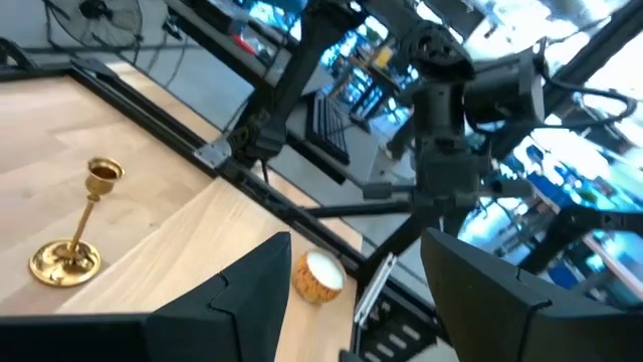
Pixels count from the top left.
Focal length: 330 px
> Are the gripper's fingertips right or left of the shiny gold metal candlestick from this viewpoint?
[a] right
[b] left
[a] right
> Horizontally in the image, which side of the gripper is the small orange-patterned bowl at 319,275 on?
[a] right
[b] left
[b] left
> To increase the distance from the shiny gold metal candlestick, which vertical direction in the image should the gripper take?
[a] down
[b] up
[b] up
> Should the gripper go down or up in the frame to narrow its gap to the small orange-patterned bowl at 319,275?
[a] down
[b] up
[a] down
